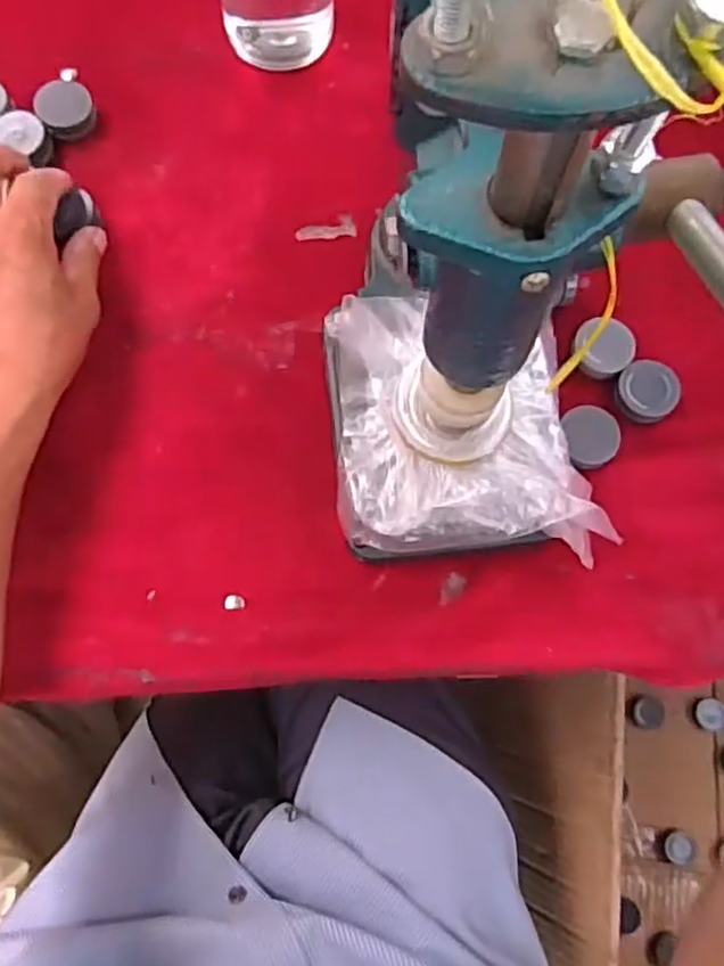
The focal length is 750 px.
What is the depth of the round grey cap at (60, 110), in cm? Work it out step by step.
Opposite edges: (33, 110), (96, 110)
True size ≈ 3.9 cm
Apparent size = 96 - 33 = 63 px
Depth = focal length · true size / apparent size = 750 · 3.9 / 63 = 46.4 cm
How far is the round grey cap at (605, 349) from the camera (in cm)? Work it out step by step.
Opposite edges: (572, 348), (636, 348)
True size ≈ 3.6 cm
Apparent size = 636 - 572 = 64 px
Depth = focal length · true size / apparent size = 750 · 3.6 / 64 = 42.2 cm
